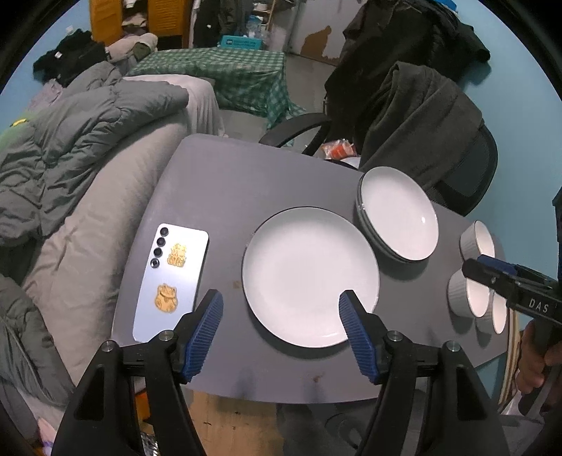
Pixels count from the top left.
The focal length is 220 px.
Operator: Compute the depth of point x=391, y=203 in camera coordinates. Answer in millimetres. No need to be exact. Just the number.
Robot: 332
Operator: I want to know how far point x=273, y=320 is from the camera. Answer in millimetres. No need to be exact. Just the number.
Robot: 218
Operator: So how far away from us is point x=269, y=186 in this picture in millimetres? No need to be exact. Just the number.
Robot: 304
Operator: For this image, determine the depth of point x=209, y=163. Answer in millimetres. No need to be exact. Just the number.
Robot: 298
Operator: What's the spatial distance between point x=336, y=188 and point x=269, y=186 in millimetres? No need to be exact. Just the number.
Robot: 107
